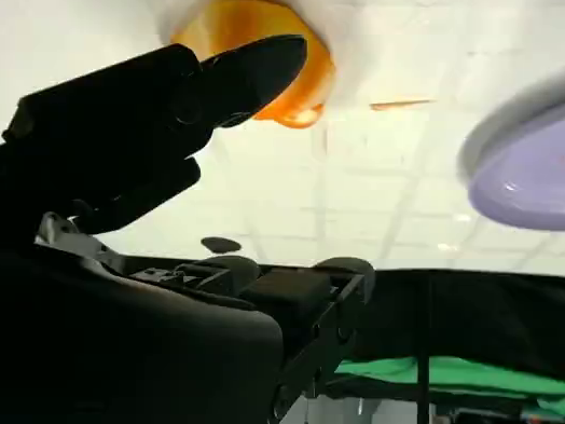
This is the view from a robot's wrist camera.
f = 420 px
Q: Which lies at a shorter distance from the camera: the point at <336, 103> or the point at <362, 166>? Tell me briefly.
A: Looks like the point at <336, 103>.
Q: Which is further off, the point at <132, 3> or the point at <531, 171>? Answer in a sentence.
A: My answer is the point at <531, 171>.
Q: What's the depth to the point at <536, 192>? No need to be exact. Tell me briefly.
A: 37 centimeters.
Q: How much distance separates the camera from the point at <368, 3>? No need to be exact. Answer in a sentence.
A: It's roughly 23 centimeters from the lens.
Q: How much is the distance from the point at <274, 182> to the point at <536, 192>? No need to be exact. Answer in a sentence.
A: It comes to 24 centimeters.
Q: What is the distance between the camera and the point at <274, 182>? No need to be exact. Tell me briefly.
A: 42 centimeters from the camera.
